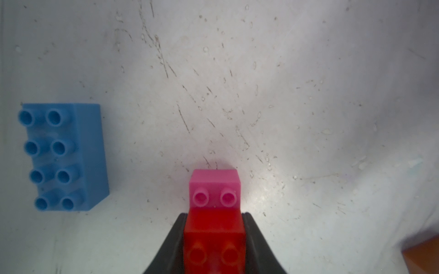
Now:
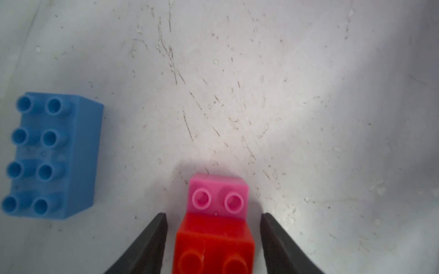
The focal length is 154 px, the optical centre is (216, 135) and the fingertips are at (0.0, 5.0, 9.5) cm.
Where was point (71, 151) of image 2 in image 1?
[80, 156]
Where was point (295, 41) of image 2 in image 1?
[291, 18]
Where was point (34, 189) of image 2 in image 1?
[58, 187]
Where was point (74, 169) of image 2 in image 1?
[87, 170]
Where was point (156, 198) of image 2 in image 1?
[163, 185]
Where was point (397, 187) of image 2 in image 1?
[378, 161]
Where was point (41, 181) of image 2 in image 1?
[62, 184]
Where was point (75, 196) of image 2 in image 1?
[93, 190]
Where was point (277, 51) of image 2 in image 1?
[271, 31]
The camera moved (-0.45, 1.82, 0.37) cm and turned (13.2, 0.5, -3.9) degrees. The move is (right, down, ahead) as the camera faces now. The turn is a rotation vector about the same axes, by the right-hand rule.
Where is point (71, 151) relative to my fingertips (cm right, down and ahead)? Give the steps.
Same point in image 1: (80, 156)
Lens distortion: small
Without the rotation = (80, 156) rotated by (-13.2, -0.5, 3.9) degrees = (68, 184)
Disparity in y = 184 - 151 = 33 px
Pixels from centre = 184 - 135 = 49 px
Depth = (focal length × move down - pixels from centre × move ahead) / disparity = (154 × 1.82 - 49 × 0.37) / 33 = (280.28 - 18.13) / 33 = 262.15 / 33 = 7.9 cm
Right of the camera = (x - centre x) × depth / focal length = (71 - 216) × 7.9 / 154 = -7.4 cm
Down from the camera = (y - centre y) × depth / focal length = (151 - 135) × 7.9 / 154 = 0.8 cm
From the fingertips = (right, down, depth) - fingertips = (-7.4, 0.8, 7.9) - (0.0, 5.0, 9.5) = (-7.4, -4.2, -1.6) cm
Is that point where the fingertips would close? no
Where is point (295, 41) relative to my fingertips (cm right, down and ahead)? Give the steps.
Same point in image 1: (291, 18)
Lens distortion: small
Without the rotation = (291, 18) rotated by (-13.2, -0.5, 3.9) degrees = (286, 71)
Disparity in y = 71 - 41 = 30 px
Pixels from centre = 71 - 135 = -64 px
Depth = (focal length × move down - pixels from centre × move ahead) / disparity = (154 × 1.82 - (-64) × 0.37) / 30 = (280.28 - (-23.68)) / 30 = 303.96 / 30 = 10.1 cm
Right of the camera ≈ 5.2 cm
Down from the camera ≈ -5.7 cm
From the fingertips = (right, down, depth) - fingertips = (5.2, -5.7, 10.1) - (0.0, 5.0, 9.5) = (5.2, -10.7, 0.6) cm
Is that point where the fingertips would close? no
